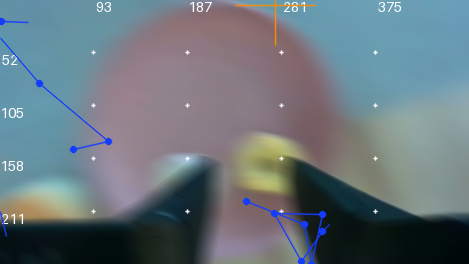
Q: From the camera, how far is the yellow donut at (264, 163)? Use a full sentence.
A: Relative to the camera, the yellow donut at (264, 163) sits at a depth of 193 mm.
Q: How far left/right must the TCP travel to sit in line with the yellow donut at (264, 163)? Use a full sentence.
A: Seen from the wrist camera, the yellow donut at (264, 163) is offset from the fingertips by 14 mm to the right.
